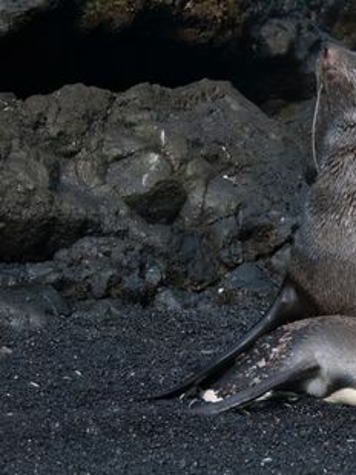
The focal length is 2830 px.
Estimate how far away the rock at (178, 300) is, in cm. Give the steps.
Edges: (154, 297), (199, 303)
Actual span ≈ 25.4 cm
Span in the image = √((199 - 154)² + (303 - 297)²) = 45 px
Distance from the camera = focal length · actual span / span in the image = 2830 · 25.4 / 45 = 1597.4 cm
